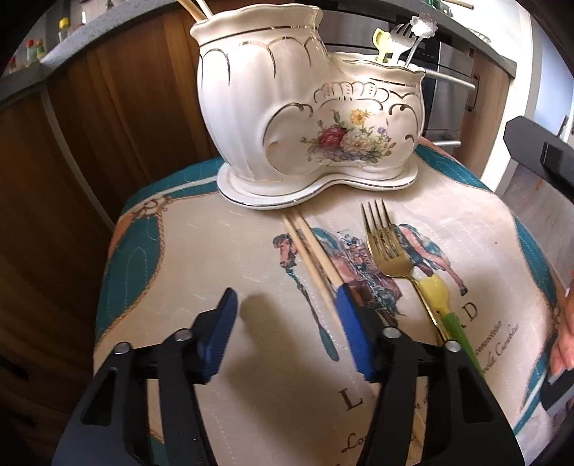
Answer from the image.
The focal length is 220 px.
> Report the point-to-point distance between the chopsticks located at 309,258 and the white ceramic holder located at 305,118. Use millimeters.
approximately 90 mm
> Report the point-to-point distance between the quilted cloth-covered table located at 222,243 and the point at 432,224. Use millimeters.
approximately 172 mm
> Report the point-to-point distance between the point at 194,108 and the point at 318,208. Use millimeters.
approximately 296 mm
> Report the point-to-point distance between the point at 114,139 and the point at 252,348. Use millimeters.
approximately 409 mm
